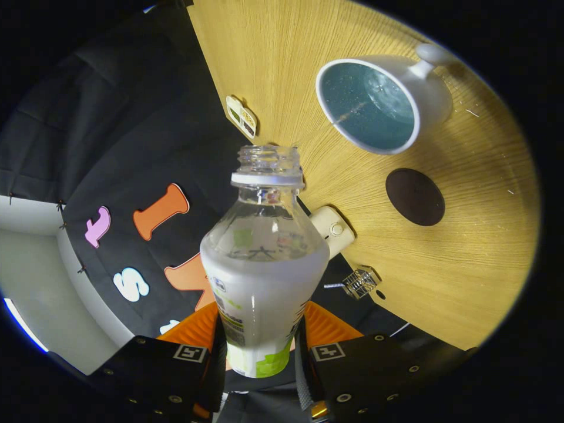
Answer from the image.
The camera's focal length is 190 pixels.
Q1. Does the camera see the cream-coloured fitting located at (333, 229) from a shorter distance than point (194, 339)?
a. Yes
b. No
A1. b

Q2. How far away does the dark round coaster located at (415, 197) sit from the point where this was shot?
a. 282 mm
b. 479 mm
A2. a

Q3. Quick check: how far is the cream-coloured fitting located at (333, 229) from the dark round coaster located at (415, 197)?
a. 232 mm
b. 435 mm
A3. a

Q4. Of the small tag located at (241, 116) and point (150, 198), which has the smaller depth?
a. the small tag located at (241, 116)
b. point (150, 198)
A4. a

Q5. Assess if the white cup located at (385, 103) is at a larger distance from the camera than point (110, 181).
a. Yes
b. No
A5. b

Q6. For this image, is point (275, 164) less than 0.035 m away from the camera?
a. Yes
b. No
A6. b

